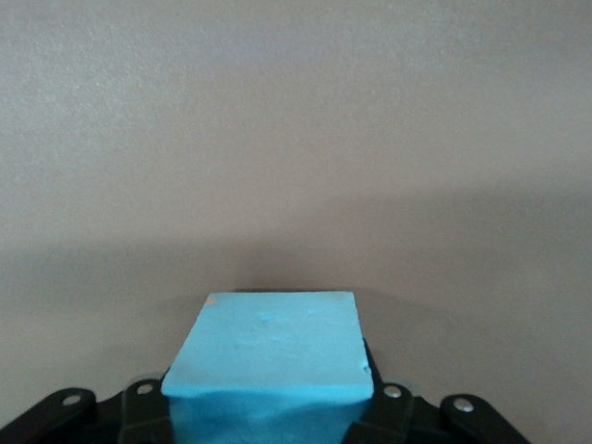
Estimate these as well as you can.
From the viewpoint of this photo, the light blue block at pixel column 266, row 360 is 0.11 meters away.
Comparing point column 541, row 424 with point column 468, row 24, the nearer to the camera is point column 468, row 24.
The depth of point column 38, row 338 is 0.18 meters.
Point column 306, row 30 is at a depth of 0.15 meters.
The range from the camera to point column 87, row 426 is 0.10 meters.
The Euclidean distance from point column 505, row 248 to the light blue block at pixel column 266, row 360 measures 0.12 meters.
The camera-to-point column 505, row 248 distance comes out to 0.16 meters.
